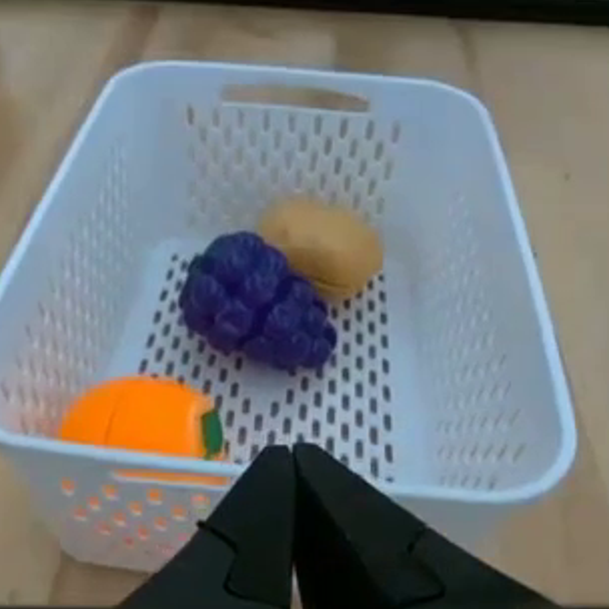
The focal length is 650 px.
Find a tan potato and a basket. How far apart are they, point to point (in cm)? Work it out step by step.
Tan potato: at (327, 239), depth ≈ 26.8 cm
Basket: at (433, 405), depth ≈ 24.3 cm
Difference across the image ≈ 7.6 cm
Depth difference = 26.8 − 24.3 = 2.5 cm
Straight-line distance = √(difference across the image² + depth difference²) = √(7.6² + 2.5²) = 8.0 cm
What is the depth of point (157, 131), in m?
0.28
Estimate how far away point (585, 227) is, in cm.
33.9
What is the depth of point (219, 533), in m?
0.07
